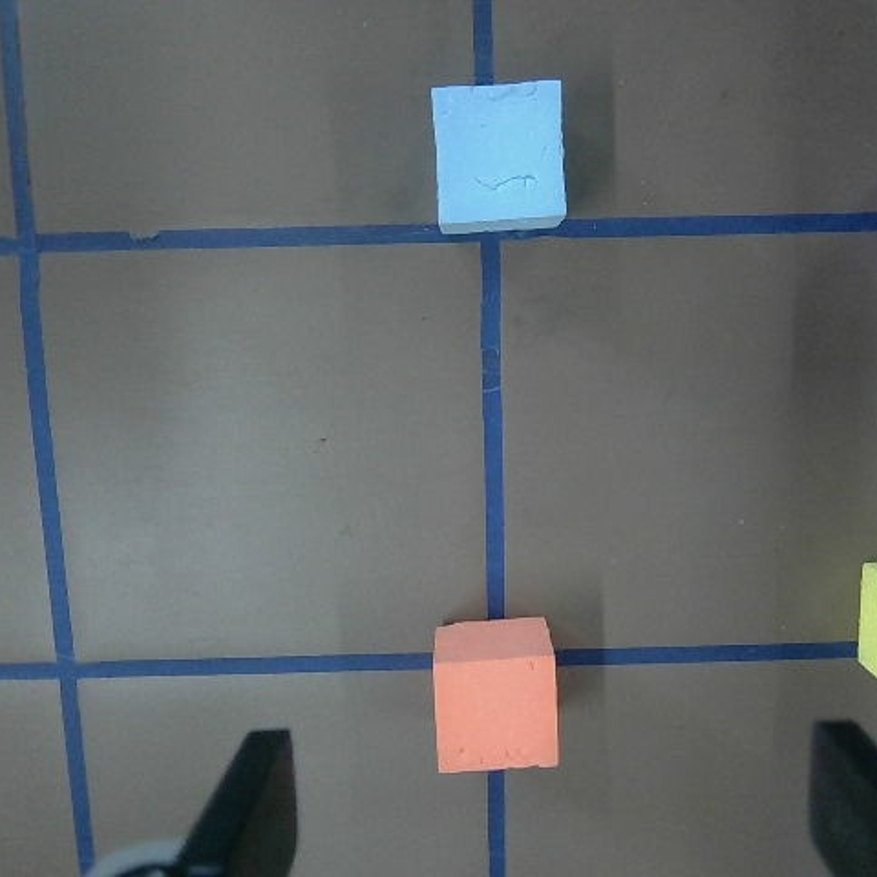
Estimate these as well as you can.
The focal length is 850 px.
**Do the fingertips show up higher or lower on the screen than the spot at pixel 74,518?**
lower

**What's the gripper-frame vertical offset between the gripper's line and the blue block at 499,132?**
up: 17.0 cm

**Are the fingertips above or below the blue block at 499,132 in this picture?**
below

